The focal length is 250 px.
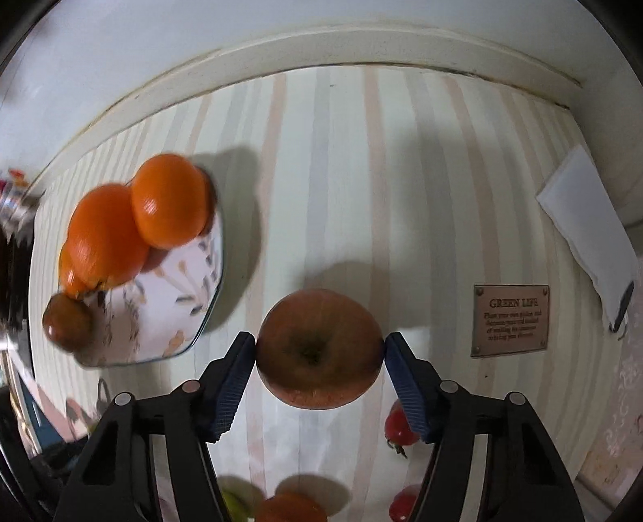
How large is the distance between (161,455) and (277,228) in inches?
9.98

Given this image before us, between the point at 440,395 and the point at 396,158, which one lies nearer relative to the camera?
the point at 440,395

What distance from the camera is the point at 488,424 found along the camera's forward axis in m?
0.054

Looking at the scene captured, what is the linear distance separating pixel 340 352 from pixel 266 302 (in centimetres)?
8.4

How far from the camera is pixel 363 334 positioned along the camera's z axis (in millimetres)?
97

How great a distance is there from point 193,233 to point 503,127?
0.258 metres

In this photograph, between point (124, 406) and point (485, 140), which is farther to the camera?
point (485, 140)

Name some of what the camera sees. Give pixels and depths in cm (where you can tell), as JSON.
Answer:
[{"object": "white cloth", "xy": [588, 236]}, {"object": "brown label", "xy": [511, 320], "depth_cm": 13.3}, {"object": "reddish-yellow apple", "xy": [318, 347], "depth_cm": 9.2}]

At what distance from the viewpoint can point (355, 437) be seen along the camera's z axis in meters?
0.137

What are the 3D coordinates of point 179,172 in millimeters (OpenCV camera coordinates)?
(-82, -52, 122)

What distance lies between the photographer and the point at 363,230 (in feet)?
0.523

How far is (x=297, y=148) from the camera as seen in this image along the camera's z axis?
177 millimetres

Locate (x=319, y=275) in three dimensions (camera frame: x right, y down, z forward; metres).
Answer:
(-0.001, 0.009, 0.159)

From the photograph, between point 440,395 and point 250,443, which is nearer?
point 440,395

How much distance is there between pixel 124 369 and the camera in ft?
0.575

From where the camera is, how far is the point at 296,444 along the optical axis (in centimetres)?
14.2

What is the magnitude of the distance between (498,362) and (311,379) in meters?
0.134

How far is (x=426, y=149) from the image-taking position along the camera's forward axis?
0.529 ft
